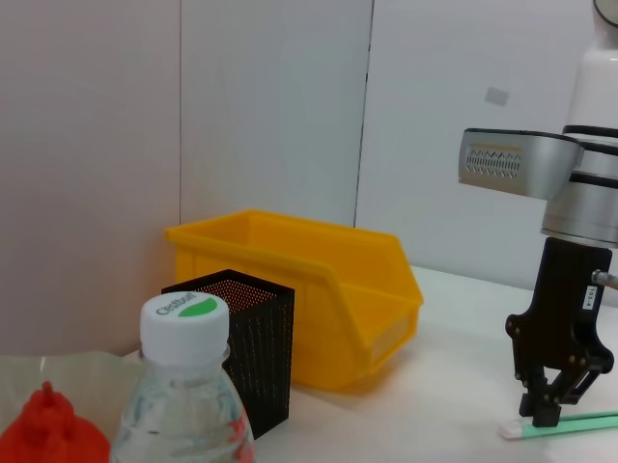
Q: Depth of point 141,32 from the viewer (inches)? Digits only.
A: 21.0
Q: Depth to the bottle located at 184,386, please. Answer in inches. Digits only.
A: 8.4
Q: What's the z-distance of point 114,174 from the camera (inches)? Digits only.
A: 21.0
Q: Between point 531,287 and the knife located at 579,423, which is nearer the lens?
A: knife located at 579,423
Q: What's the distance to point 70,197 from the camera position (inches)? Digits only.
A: 19.6
